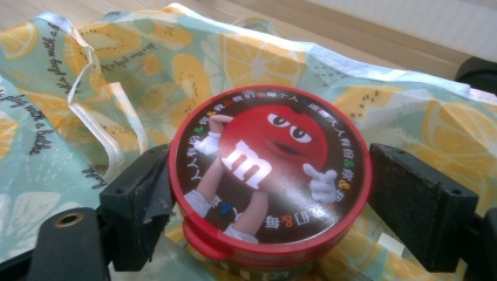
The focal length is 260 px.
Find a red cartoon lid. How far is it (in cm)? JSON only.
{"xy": [254, 190], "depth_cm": 6.7}
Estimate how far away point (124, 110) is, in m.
0.146
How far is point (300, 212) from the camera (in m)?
0.063
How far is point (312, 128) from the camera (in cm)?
7.7
